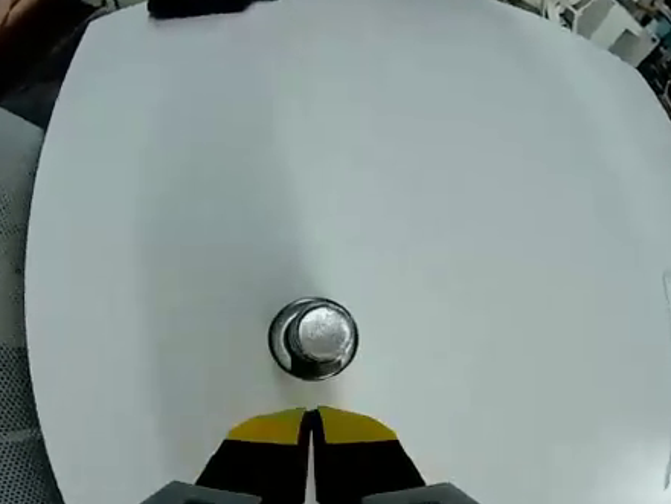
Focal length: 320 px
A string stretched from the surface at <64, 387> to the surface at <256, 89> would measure 23 cm.
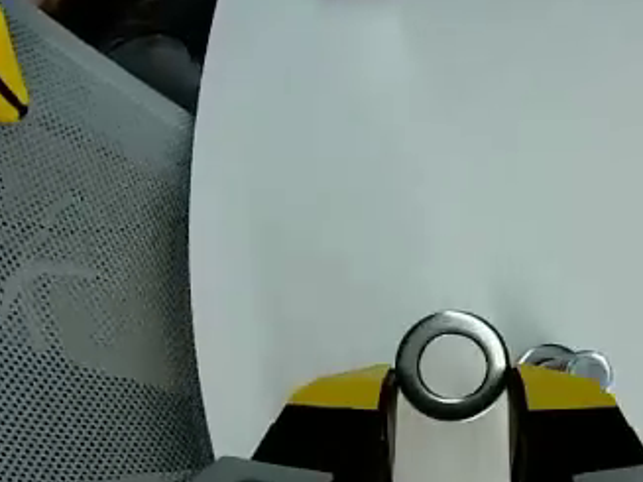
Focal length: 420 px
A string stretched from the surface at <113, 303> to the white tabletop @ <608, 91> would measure 34 cm.
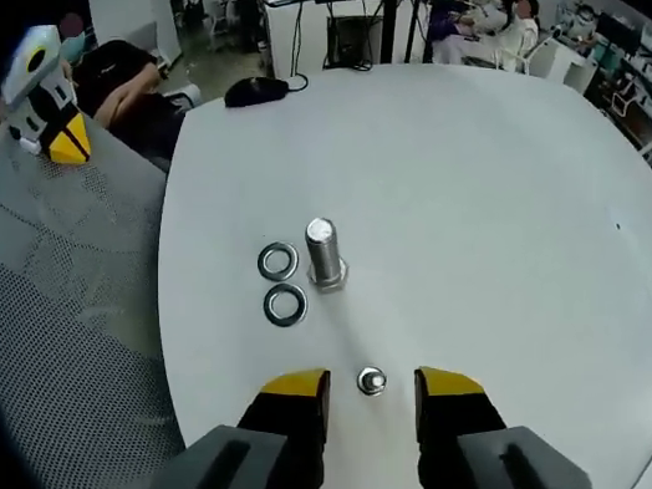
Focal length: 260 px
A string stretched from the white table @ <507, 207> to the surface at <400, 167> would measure 13 cm.
